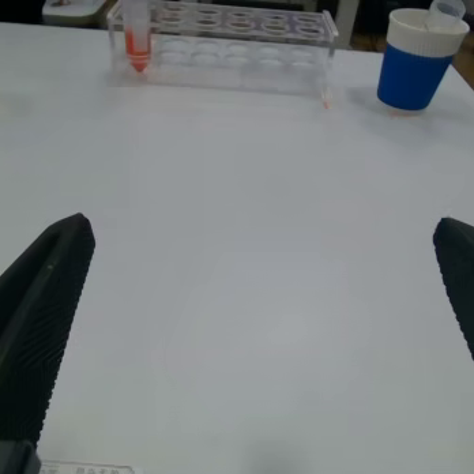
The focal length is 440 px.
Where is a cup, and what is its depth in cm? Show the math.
Location: (420, 48)
Edge pixels: (402, 110), (427, 29)
Size in the image = sqrt((427 - 402)^2 + (110 - 29)^2) = 85 px
Physical size ≈ 8.4 cm
Depth = focal length * physical size / size in the image = 440 * 8.4 / 85 = 43.5 cm
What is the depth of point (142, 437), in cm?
22.1
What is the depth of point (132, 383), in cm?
24.2
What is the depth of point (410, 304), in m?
0.295
